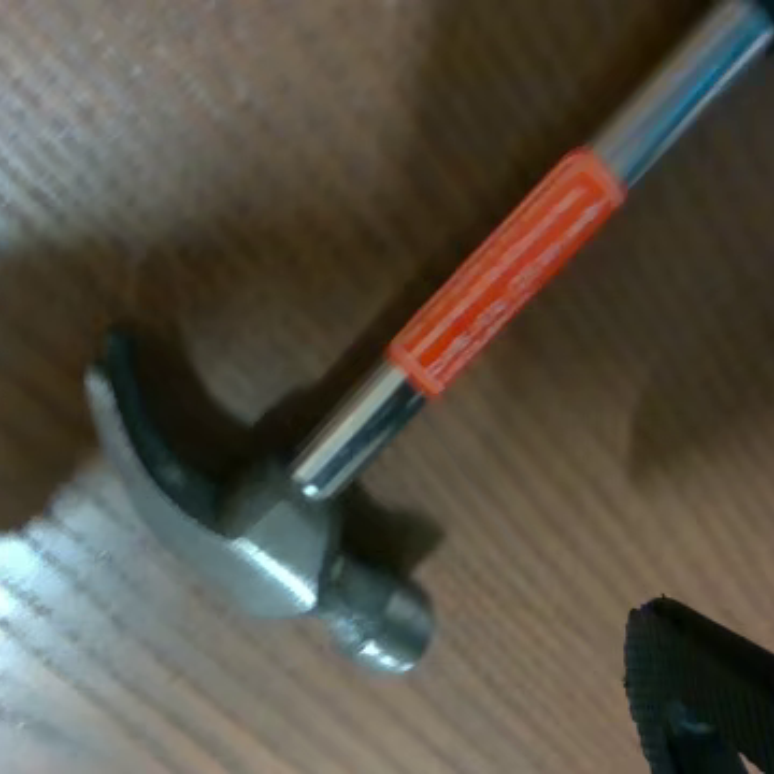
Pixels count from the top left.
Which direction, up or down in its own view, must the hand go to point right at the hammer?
Shift up, then it points at the hammer.

